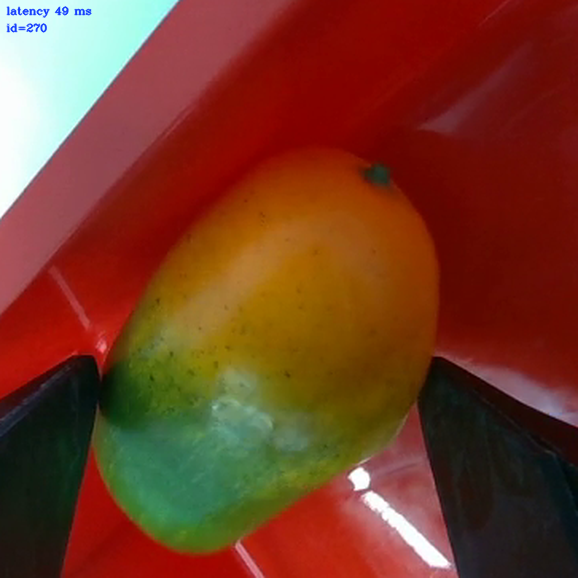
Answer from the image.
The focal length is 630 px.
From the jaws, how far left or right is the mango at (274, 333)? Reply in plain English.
0.4 centimetres to the right, approximately.
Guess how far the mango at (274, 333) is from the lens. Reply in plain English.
That's 11.6 centimetres.
